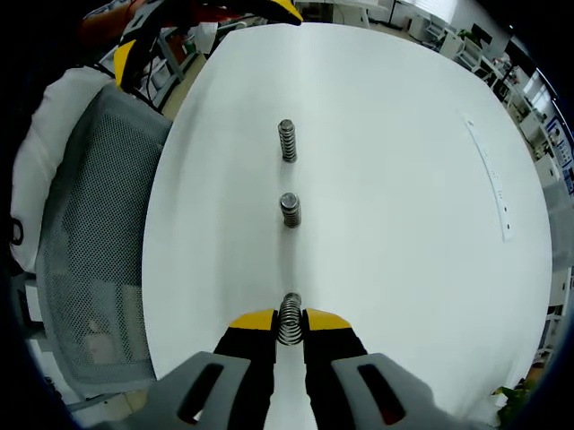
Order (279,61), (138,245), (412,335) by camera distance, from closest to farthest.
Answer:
(412,335) → (138,245) → (279,61)

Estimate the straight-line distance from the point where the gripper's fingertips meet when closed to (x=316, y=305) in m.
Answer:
0.053

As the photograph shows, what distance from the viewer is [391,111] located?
229 millimetres

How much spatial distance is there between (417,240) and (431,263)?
35 millimetres

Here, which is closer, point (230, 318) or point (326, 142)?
point (230, 318)

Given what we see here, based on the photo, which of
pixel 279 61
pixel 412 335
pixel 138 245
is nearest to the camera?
pixel 412 335

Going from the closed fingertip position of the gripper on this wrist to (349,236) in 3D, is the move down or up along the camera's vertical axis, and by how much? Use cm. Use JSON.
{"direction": "up", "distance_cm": 4.7}

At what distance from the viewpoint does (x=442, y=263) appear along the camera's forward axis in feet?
0.555

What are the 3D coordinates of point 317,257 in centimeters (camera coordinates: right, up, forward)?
(2.6, -3.5, 18.2)

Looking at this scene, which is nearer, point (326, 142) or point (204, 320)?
point (204, 320)

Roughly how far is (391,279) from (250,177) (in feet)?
0.626

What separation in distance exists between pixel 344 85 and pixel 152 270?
15.60 inches

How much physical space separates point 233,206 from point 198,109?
202mm

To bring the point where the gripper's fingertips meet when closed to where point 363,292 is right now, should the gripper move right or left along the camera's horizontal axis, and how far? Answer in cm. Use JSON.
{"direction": "right", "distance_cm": 6.9}

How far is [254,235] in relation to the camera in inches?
7.52

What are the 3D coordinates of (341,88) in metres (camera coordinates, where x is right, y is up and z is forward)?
(0.082, 0.219, 0.244)

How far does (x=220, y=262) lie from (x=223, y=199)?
0.071m

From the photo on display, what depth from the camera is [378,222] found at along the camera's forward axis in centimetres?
18.7

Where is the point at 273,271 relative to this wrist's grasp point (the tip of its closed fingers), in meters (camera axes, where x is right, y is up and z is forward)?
(-0.021, 0.013, 0.055)

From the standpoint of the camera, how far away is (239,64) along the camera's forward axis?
285mm

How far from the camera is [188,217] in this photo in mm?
200

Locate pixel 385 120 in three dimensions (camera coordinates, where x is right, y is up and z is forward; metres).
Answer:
(0.138, 0.149, 0.223)

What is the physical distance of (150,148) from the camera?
23.3 cm

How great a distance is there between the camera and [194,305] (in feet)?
0.571

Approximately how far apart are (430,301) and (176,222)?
0.316 metres

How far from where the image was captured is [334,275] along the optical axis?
177 mm

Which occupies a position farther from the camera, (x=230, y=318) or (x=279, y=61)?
(x=279, y=61)
